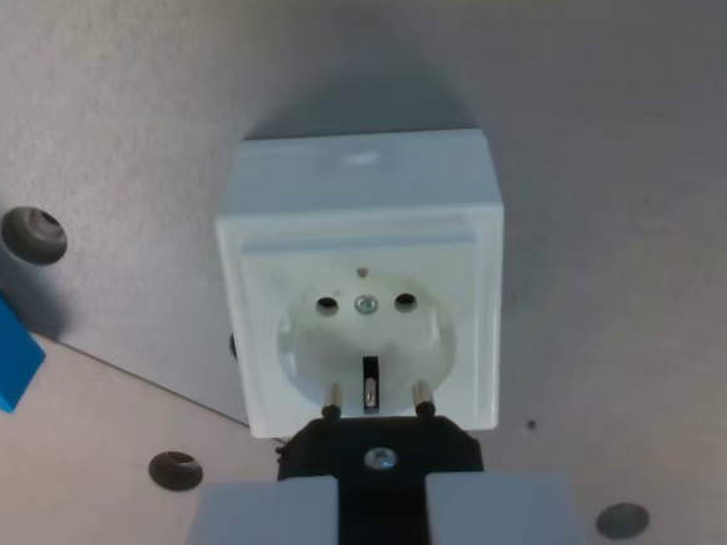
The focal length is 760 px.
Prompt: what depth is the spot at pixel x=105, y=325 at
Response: about 9.0 inches

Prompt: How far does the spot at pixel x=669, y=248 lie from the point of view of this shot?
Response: about 8.3 inches

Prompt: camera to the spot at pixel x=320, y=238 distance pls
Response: about 6.2 inches

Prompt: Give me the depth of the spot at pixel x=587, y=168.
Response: about 7.8 inches

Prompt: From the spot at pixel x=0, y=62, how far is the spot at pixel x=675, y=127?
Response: about 6.6 inches

